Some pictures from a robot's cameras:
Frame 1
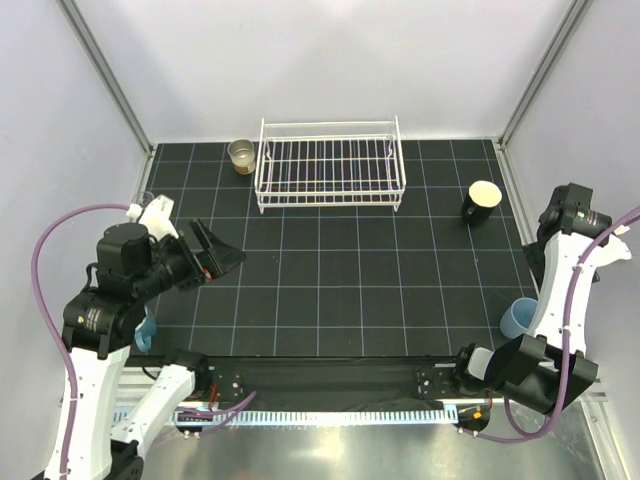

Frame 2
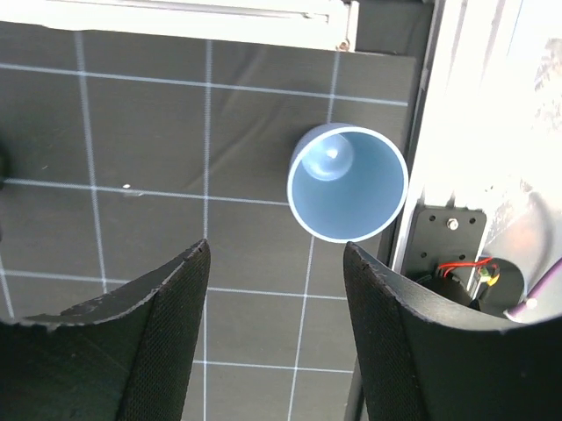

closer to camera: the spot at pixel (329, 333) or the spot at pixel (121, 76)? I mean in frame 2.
the spot at pixel (121, 76)
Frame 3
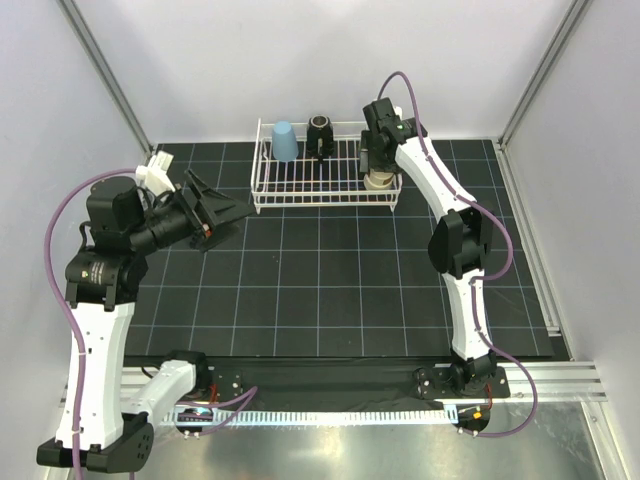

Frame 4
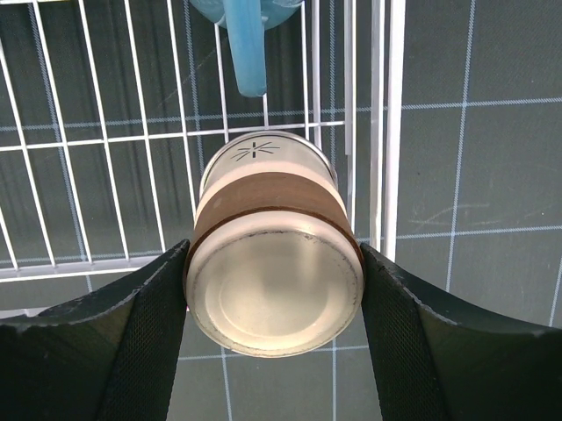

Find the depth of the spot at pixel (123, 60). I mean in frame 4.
25.1cm
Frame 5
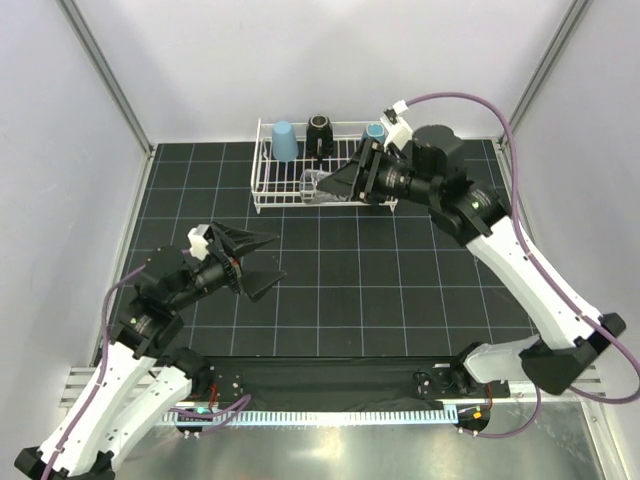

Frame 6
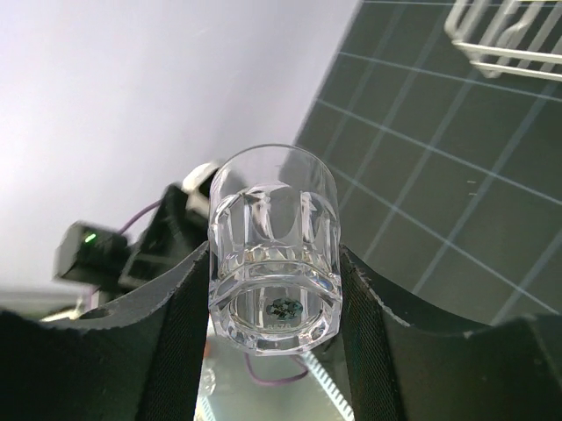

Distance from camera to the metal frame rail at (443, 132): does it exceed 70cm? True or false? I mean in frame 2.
false
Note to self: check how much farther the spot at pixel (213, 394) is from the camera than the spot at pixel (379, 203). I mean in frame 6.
28.2cm
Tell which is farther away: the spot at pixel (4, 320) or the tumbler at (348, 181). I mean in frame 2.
the spot at pixel (4, 320)
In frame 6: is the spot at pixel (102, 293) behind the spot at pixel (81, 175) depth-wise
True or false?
false
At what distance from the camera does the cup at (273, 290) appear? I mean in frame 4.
12.1cm
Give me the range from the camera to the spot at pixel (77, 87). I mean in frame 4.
25.5cm
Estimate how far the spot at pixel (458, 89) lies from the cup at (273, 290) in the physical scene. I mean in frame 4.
23.8cm
